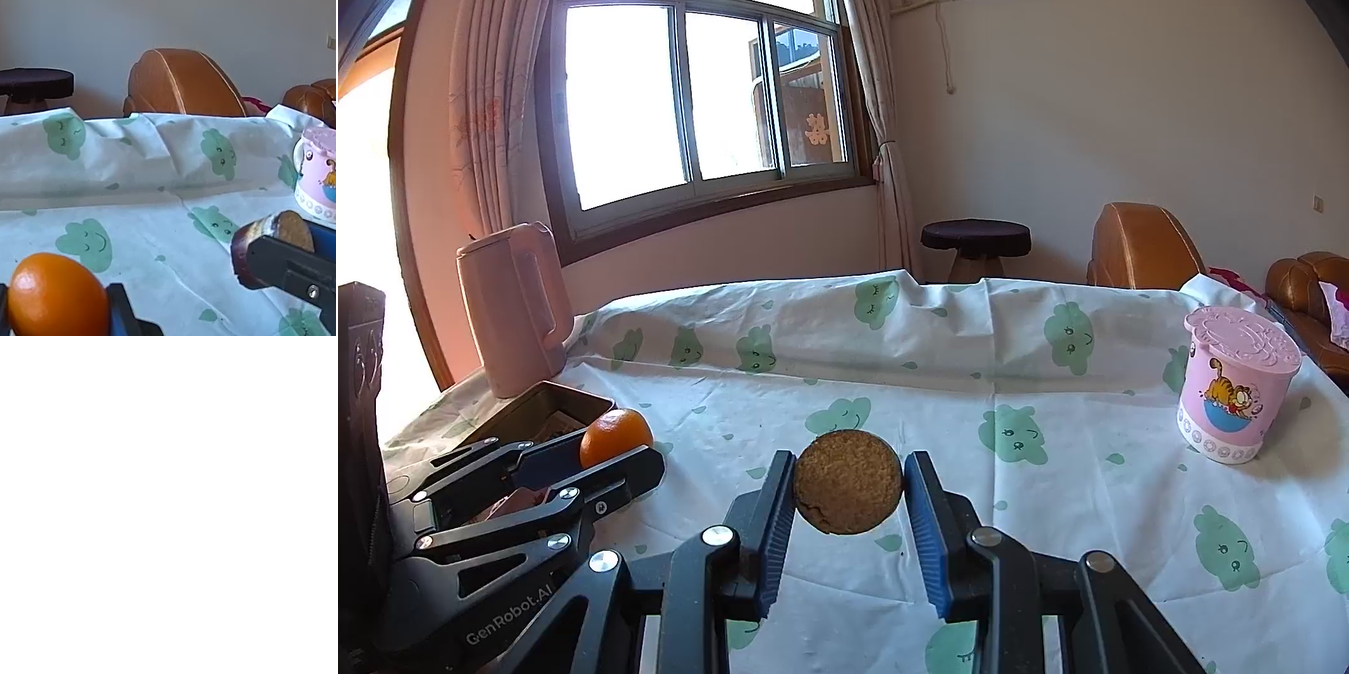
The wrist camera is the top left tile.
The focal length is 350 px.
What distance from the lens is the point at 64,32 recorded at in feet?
7.219

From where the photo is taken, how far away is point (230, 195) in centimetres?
38.5

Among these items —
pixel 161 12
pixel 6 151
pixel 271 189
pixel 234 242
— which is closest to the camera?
pixel 234 242

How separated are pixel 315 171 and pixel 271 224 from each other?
0.256 meters

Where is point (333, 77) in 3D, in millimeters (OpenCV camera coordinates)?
(1442, -760, 2637)

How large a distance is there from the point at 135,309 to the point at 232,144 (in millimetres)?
257

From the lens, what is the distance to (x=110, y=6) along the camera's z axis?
2.197 meters

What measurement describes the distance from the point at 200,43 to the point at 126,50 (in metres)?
0.536

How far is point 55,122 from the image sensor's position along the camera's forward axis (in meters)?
0.348

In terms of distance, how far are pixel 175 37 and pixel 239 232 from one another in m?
2.396

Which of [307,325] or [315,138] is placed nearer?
[307,325]

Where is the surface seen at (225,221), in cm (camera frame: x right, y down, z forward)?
(5.8, 5.0, 33.3)

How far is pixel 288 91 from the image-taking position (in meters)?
2.602

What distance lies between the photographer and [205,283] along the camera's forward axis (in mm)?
244

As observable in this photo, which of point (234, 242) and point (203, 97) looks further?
point (203, 97)

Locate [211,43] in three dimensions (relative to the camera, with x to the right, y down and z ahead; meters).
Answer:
(0.361, -0.890, 2.416)

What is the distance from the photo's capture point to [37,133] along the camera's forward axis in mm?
329

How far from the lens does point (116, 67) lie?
2366mm

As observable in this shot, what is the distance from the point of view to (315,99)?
7.606 ft

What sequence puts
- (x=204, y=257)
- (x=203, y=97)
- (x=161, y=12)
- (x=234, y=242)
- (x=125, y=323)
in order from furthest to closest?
(x=161, y=12), (x=203, y=97), (x=204, y=257), (x=234, y=242), (x=125, y=323)

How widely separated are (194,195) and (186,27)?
2.226 meters

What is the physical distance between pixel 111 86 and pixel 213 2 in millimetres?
990
